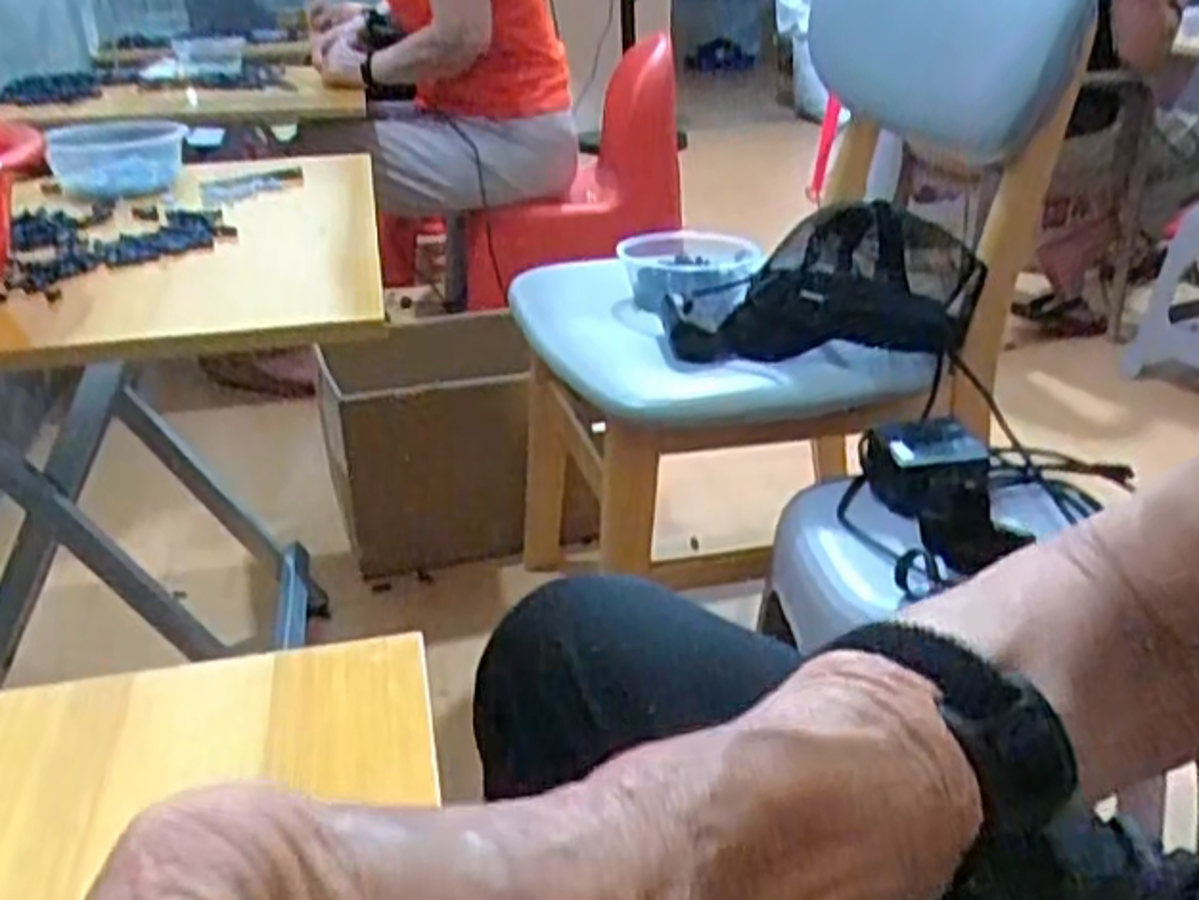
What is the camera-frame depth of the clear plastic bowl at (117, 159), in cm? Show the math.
Edge pixels: (46, 160), (182, 156)
Actual span across the line of sight: about 13.9 cm
Apparent span = sqrt((182 - 46)^2 + (160 - 156)^2) = 136 px
Focal length: about 1090 px
Depth = focal length * actual span / apparent span = 1090 * 13.9 / 136 = 111.4 cm
